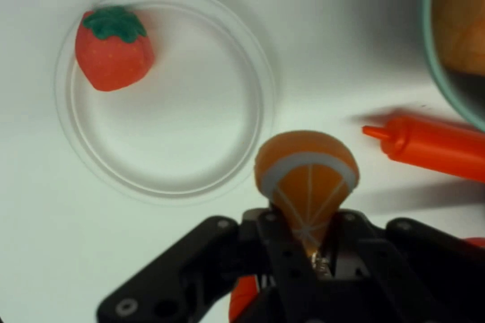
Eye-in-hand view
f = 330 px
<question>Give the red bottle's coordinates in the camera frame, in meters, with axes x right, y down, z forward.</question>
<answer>(0.157, -0.010, 0.238)</answer>
